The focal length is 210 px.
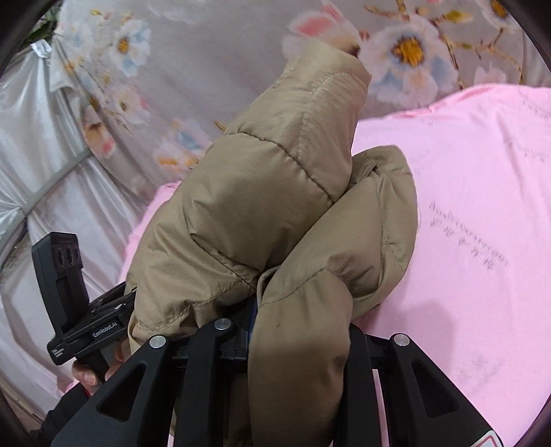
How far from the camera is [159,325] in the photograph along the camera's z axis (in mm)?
82

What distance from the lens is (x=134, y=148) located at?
1.944ft

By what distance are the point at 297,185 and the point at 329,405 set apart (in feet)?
0.277

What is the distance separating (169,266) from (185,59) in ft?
1.591

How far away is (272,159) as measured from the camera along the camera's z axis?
0.277ft

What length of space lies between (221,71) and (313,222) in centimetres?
43.8

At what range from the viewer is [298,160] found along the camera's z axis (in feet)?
0.288

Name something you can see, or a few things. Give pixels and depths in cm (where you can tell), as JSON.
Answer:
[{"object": "pink sheet", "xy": [482, 206]}, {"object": "jacket", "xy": [262, 206], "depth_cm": 8.9}]

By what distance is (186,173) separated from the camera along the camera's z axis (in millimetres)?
660

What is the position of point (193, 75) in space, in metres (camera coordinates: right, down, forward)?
(-0.189, -0.353, 0.359)

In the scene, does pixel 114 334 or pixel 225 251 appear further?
pixel 114 334

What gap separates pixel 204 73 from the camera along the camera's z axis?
35.5 cm

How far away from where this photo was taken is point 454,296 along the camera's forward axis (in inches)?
4.79

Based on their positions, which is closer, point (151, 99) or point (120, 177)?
point (151, 99)

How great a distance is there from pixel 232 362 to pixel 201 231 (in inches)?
2.14

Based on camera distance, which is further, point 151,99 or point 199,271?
point 151,99

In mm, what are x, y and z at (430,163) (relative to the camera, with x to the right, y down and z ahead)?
(205, -91, 221)

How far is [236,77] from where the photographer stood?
0.360 m
